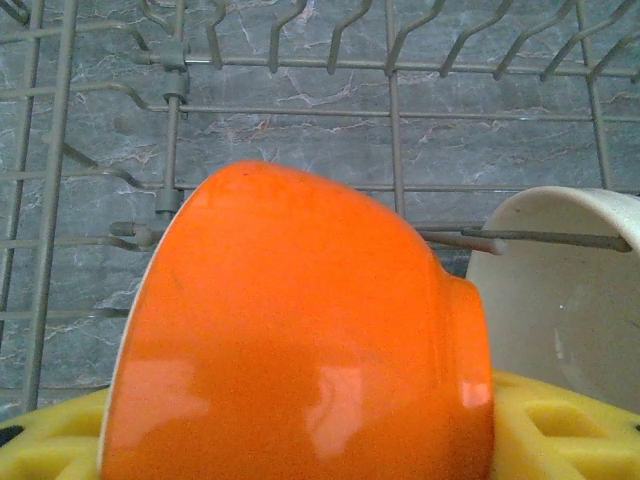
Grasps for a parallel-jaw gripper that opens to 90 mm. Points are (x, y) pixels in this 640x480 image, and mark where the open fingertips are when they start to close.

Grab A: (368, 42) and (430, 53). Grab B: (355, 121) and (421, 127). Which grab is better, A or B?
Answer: B

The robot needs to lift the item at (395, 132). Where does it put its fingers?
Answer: [[366, 141], [412, 142]]

